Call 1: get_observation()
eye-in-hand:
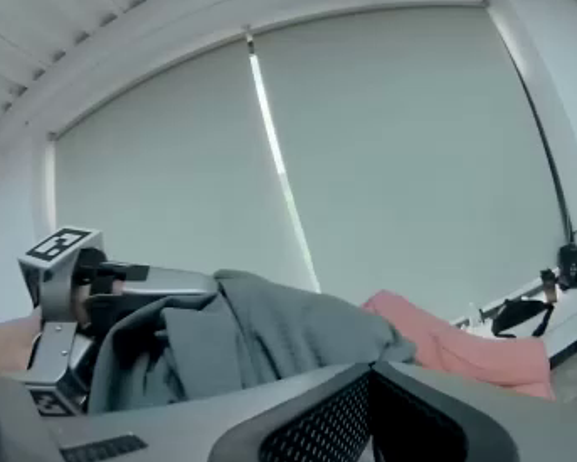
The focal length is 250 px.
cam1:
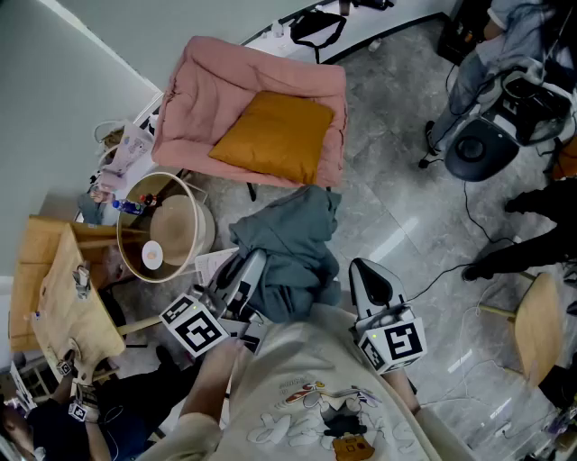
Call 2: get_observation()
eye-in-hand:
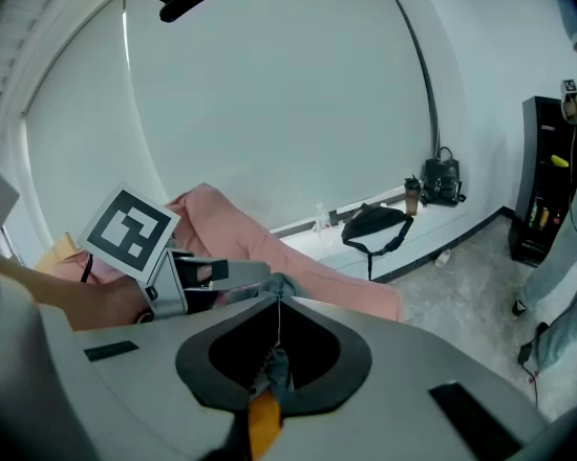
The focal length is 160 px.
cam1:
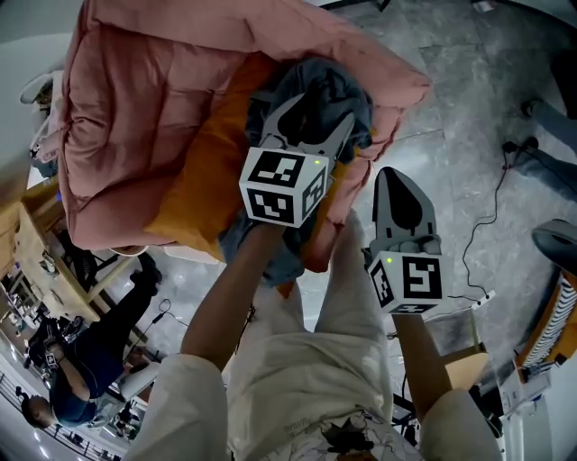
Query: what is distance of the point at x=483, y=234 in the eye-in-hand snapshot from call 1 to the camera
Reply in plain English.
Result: Approximately 1.13 meters.
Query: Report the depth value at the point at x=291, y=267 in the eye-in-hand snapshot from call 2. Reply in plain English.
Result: It's roughly 0.42 meters from the lens.
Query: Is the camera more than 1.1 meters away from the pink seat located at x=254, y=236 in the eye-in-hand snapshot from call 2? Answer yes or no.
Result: No.
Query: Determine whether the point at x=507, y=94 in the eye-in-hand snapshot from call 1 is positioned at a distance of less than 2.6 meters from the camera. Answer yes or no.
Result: Yes.
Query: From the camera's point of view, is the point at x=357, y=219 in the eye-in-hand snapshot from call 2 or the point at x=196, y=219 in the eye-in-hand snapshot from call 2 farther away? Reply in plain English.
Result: The point at x=357, y=219 in the eye-in-hand snapshot from call 2 sits farther back.
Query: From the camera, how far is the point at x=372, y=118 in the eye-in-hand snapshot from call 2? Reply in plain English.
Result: That's 0.67 meters.
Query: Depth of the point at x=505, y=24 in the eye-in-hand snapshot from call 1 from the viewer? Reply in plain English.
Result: It's 1.00 meters away.
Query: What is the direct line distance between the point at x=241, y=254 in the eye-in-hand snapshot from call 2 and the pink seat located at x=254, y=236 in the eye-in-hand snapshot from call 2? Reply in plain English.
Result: Best guess: 0.07 meters.
